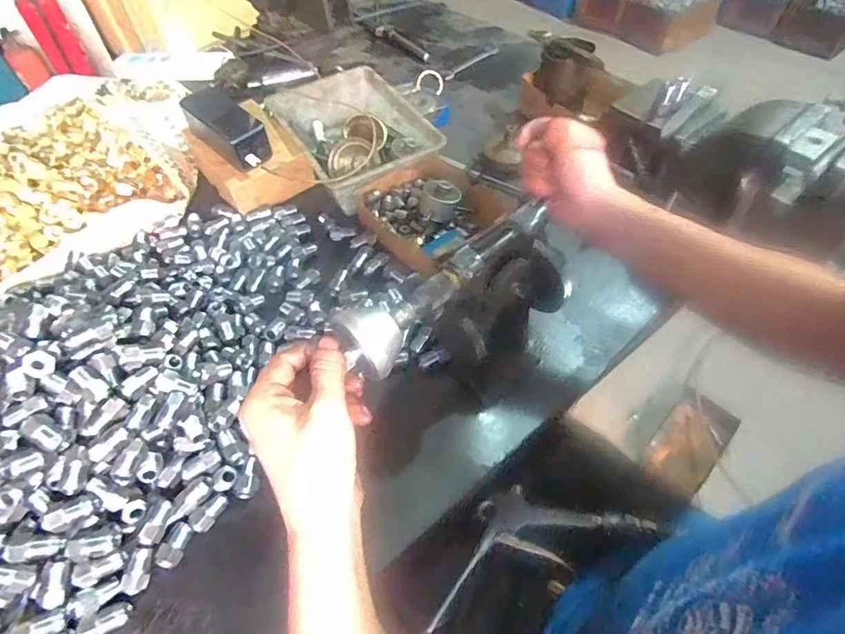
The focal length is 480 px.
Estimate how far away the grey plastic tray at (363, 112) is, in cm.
70.0
